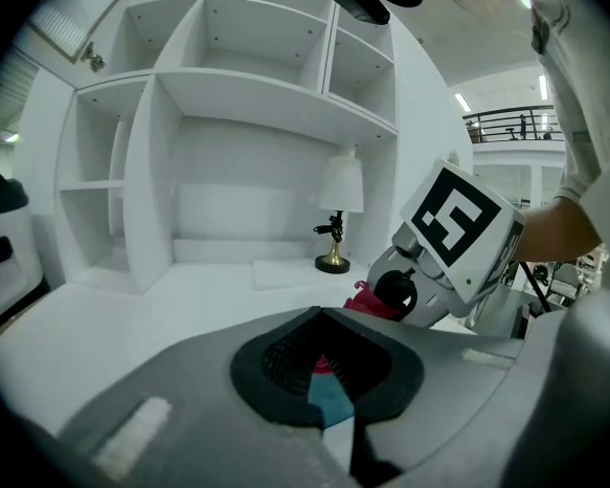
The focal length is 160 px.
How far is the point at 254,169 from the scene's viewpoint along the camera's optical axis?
52.5 centimetres

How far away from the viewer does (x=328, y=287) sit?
1.463 feet

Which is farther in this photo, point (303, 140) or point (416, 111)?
point (416, 111)

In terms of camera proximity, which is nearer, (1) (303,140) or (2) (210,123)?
(2) (210,123)

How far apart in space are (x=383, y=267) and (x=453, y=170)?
0.408 feet

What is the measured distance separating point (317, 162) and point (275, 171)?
0.176 metres

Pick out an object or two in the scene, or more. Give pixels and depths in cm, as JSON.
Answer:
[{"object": "small lamp", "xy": [341, 191], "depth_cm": 45.4}]

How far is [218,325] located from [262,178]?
1.574ft

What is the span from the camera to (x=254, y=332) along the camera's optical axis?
0.239 ft

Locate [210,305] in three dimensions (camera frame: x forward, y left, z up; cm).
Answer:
(31.1, 20.5, -13.4)

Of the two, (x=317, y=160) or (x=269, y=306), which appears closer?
(x=269, y=306)

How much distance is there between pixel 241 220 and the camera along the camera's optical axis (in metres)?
0.560

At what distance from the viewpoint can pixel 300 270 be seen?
527 mm

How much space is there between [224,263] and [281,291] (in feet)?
0.879

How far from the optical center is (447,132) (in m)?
0.869

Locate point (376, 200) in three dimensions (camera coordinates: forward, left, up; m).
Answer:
(0.520, -0.256, 0.156)

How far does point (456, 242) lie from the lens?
77 mm

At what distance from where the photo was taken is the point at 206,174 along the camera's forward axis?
476 millimetres
